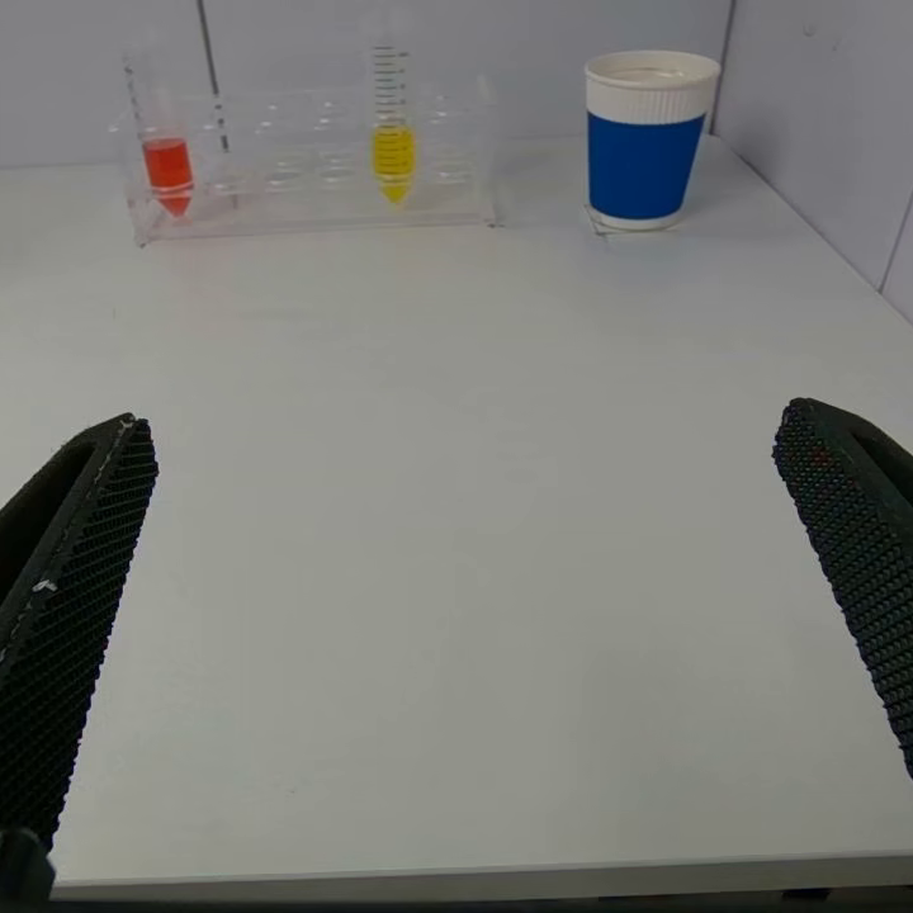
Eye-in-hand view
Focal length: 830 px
Question: is the blue-and-white cup thinner than 0.03 m across
(Y/N)
Answer: N

Question: wondering how long the blue-and-white cup is
[metres]
Answer: 0.109 m

